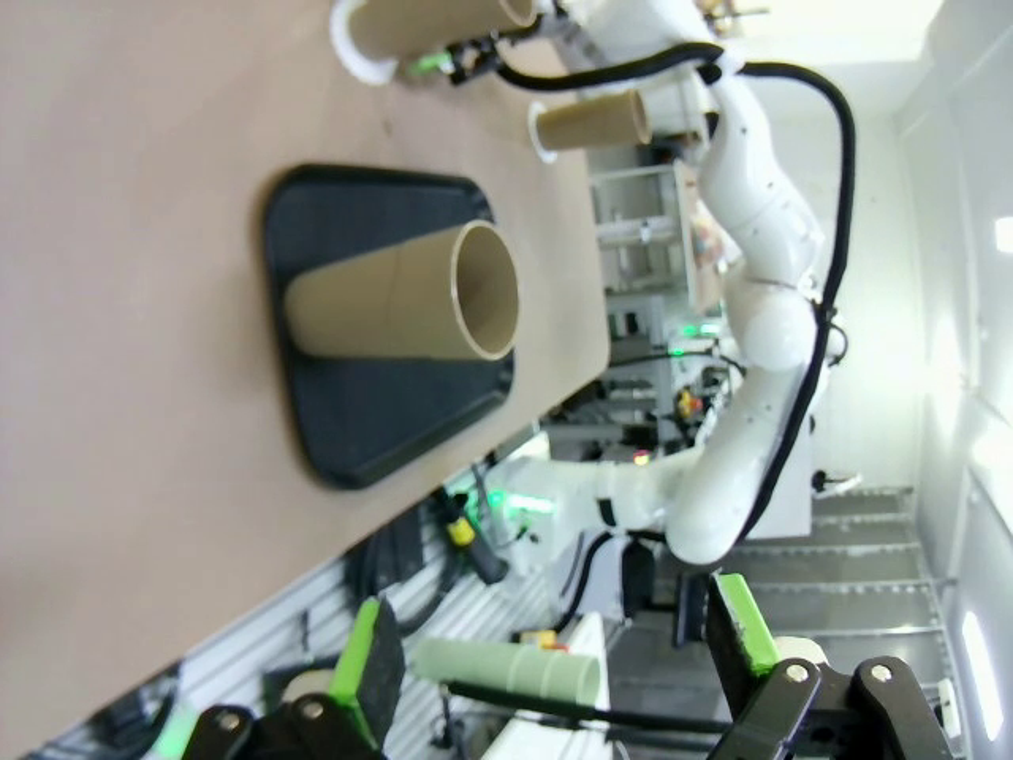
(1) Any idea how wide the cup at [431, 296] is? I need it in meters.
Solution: about 0.072 m
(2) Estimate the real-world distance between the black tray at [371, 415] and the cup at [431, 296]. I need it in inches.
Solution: about 7.6 in
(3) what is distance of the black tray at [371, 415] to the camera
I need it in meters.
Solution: about 0.487 m
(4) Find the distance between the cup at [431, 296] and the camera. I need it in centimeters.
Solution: about 32.4 cm
